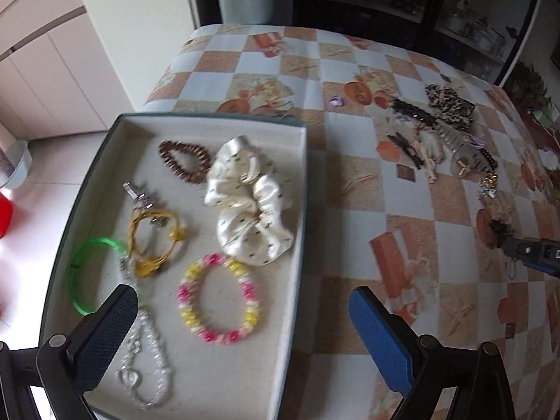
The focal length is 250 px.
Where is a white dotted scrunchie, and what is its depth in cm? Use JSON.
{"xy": [252, 204], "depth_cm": 20.8}
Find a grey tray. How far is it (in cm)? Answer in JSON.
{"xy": [285, 344], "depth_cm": 16.2}
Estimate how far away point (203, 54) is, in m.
0.354
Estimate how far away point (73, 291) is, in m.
0.195
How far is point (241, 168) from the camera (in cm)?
19.7
